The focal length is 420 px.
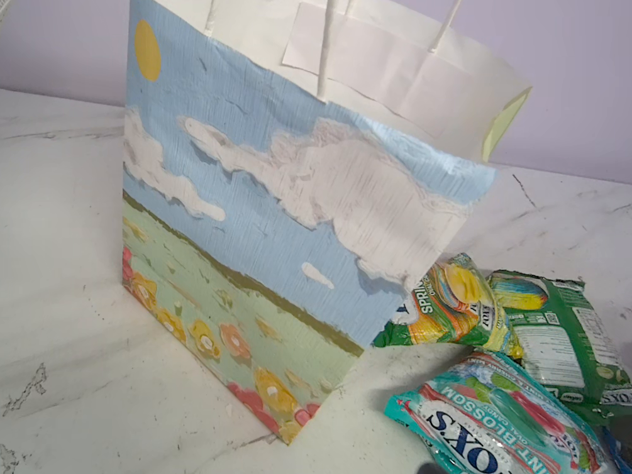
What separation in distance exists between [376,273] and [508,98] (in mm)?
125

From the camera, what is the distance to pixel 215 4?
25.7cm

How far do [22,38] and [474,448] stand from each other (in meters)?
0.69

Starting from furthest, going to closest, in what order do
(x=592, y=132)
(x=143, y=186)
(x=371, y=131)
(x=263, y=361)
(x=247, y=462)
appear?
(x=592, y=132) > (x=247, y=462) > (x=263, y=361) > (x=143, y=186) > (x=371, y=131)

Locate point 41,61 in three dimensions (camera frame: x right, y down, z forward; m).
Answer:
(-0.396, -0.240, 0.539)

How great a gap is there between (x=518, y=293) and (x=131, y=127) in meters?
0.45

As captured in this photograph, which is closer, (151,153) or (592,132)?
(151,153)

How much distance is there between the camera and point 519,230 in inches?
27.38

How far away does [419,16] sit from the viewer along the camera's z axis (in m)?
0.32

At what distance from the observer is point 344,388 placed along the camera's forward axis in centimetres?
41.9

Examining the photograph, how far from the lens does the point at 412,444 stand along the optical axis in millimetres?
410

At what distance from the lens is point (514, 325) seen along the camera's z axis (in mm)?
518

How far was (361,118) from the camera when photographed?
0.19 metres

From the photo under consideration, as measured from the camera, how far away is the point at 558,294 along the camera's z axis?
560mm

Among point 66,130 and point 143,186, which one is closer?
point 143,186

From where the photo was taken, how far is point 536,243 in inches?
27.04

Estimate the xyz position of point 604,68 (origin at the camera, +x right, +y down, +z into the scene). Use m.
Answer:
(0.394, -0.226, 0.753)

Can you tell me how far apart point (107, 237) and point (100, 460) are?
218 millimetres

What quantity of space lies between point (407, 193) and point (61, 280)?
0.34m

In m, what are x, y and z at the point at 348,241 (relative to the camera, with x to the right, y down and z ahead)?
(0.013, 0.002, 0.228)

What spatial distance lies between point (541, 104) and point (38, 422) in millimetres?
802

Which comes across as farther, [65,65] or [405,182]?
[65,65]

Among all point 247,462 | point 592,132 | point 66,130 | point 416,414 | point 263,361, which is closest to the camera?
point 263,361
